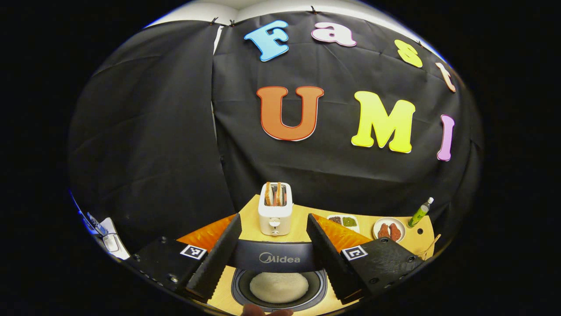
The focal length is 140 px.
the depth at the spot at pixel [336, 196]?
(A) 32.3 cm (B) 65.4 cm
B
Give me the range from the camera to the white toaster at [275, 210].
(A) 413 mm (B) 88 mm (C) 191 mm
A
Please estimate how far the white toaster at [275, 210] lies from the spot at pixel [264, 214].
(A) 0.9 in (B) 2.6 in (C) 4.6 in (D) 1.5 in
D
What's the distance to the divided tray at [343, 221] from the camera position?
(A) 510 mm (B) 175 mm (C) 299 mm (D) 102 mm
A
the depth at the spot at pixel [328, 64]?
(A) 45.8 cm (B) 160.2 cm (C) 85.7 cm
A
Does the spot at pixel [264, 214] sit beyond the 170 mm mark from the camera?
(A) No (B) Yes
B
